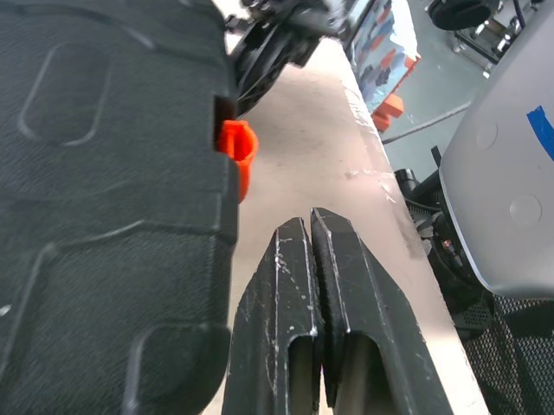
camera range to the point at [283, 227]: 8.1 cm.
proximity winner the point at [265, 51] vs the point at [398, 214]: The point at [265, 51].
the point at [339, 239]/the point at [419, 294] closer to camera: The point at [339, 239].
